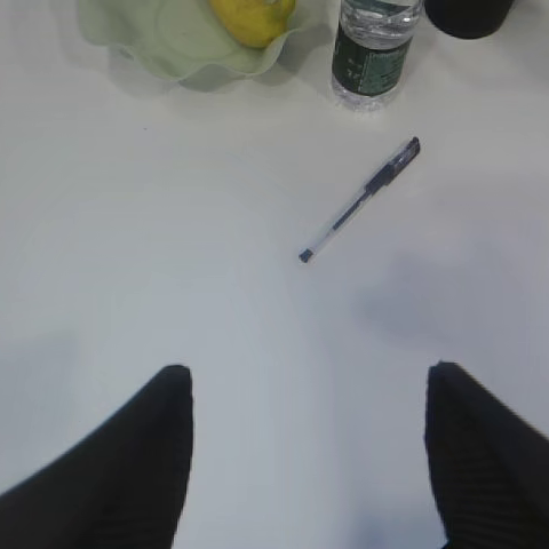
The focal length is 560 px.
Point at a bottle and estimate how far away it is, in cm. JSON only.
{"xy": [375, 31], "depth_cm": 41.4}
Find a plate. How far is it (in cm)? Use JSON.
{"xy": [175, 37], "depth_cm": 51.6}
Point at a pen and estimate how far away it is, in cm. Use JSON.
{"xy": [408, 151], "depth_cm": 48.1}
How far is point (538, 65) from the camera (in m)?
0.53
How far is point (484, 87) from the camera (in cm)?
51.8
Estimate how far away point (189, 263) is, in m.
0.44
